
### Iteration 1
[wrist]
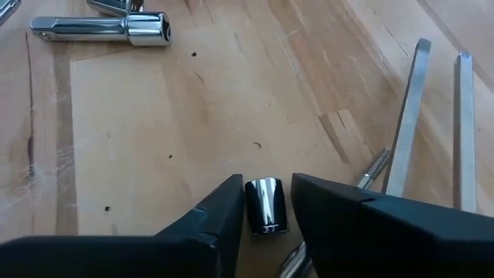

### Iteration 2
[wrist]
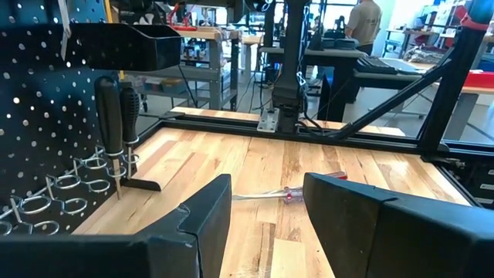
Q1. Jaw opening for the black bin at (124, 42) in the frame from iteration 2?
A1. Just about 5.3 centimeters.

